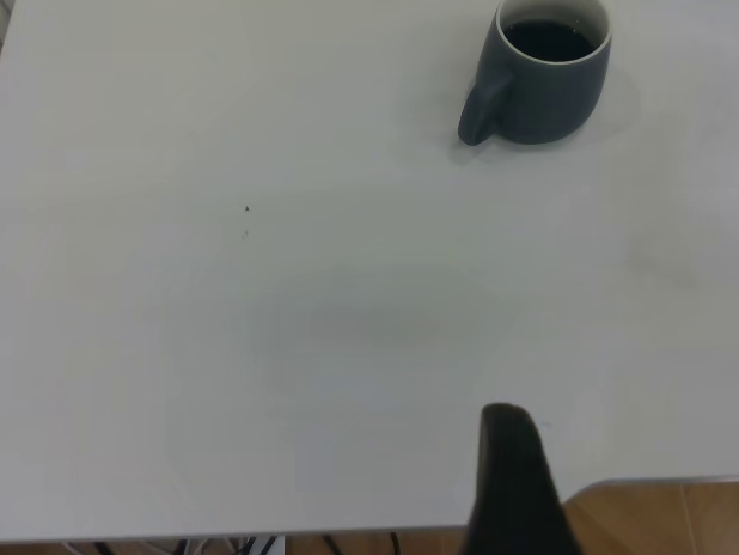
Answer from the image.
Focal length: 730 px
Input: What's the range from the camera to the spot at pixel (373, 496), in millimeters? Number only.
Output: 451
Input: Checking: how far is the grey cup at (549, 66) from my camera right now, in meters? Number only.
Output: 0.486
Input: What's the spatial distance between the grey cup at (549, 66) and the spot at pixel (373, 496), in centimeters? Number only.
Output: 30.0
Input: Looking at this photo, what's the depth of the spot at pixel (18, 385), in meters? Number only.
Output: 0.492
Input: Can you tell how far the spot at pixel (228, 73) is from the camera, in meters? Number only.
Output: 0.608
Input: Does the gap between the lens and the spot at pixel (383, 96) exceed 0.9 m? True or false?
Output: False.
